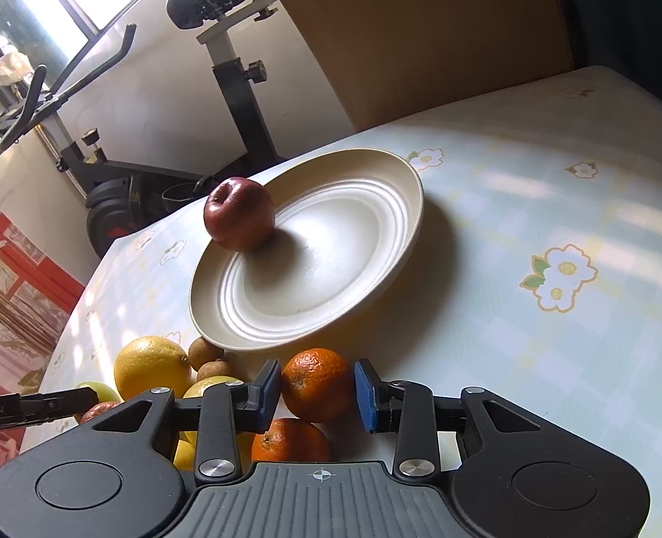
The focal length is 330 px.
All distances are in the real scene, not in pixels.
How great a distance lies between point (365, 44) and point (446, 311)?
31.2cm

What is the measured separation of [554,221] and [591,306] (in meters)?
0.063

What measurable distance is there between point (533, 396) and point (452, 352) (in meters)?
0.048

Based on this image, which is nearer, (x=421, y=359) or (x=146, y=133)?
(x=421, y=359)

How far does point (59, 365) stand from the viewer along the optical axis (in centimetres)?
38.2

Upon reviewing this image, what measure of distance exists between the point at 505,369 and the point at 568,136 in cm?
20.7

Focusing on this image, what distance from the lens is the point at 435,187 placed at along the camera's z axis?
0.245 meters

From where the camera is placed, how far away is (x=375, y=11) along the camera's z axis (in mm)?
288

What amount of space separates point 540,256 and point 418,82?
11.06 inches

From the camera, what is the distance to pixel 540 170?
0.670ft

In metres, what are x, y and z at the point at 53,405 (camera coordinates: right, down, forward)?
(-0.196, 0.093, 0.164)

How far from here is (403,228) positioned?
8.60 inches

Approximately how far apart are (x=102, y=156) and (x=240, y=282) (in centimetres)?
84.8

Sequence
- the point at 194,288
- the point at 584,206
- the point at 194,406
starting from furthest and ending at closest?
the point at 194,288
the point at 584,206
the point at 194,406

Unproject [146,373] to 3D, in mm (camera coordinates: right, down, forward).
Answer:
(-122, 68, 193)

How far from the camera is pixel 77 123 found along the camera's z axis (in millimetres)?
939

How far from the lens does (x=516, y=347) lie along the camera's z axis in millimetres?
143

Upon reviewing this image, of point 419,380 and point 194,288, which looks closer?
point 419,380

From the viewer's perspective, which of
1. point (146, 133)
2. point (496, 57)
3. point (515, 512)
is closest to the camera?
point (515, 512)

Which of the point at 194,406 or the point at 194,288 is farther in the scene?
the point at 194,288

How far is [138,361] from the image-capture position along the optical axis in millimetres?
195

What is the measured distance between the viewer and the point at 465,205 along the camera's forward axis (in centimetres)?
21.8

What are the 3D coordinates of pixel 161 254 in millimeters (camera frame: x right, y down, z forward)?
(-224, -21, 411)
